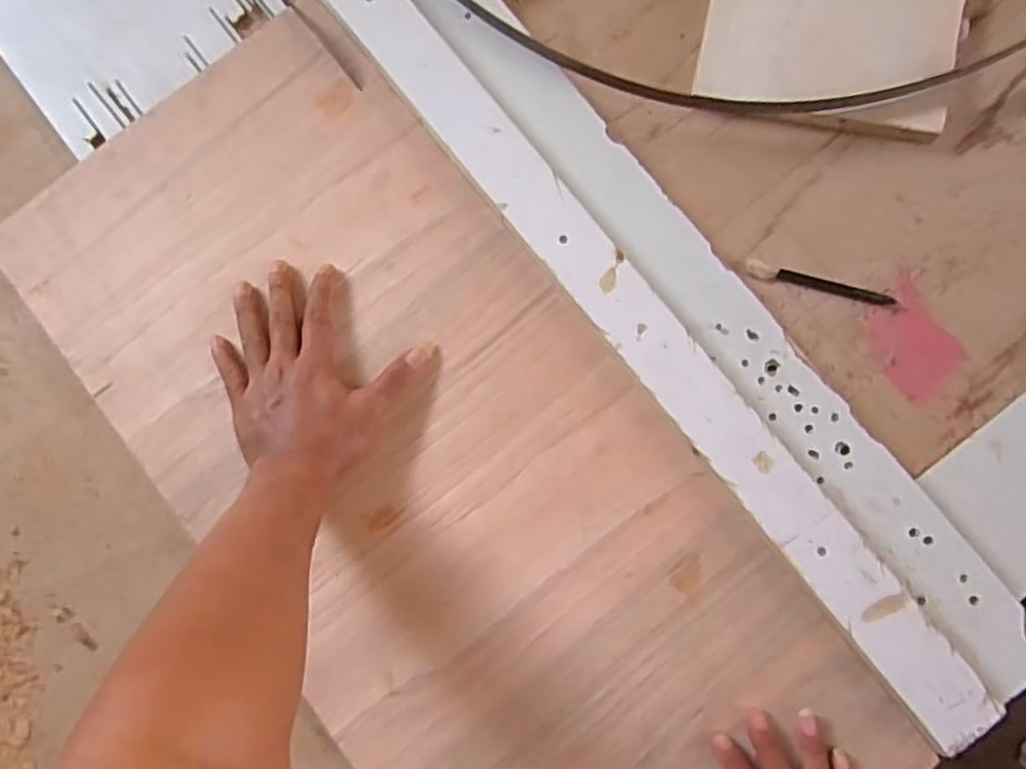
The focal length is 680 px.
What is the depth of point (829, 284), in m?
0.55
